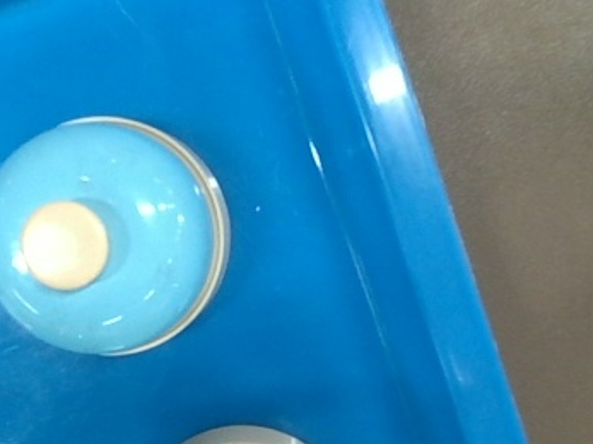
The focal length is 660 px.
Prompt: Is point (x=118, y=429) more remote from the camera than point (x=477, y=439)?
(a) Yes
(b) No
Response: a

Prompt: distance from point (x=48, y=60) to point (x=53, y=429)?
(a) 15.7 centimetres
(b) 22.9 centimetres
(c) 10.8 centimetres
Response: c

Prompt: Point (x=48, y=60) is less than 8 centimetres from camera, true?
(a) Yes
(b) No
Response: b

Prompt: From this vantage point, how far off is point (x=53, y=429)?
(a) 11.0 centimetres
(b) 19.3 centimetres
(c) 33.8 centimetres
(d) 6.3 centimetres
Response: b

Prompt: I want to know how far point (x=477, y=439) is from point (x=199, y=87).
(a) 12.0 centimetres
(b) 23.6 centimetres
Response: a

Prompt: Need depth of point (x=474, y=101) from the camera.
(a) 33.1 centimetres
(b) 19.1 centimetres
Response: b

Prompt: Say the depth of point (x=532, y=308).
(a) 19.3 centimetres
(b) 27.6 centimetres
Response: a

